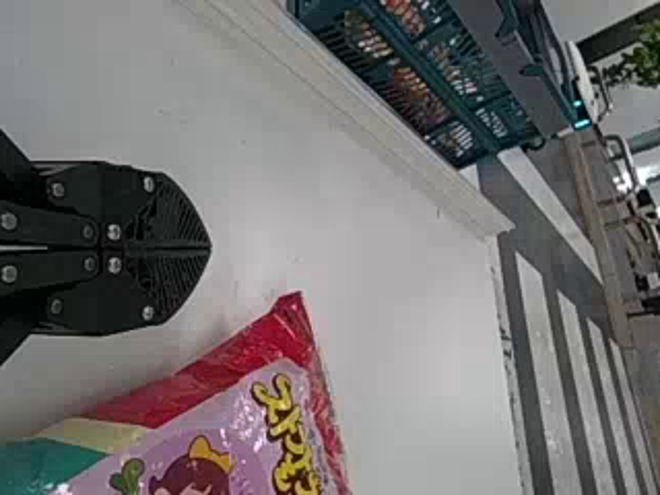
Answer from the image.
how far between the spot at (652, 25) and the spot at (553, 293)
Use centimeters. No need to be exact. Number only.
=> 577
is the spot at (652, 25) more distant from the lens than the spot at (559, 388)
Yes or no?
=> yes
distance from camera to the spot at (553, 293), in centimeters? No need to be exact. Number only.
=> 372
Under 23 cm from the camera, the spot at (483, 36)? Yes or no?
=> no
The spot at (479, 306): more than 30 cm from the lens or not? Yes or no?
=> yes
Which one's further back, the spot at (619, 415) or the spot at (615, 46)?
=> spot at (615, 46)
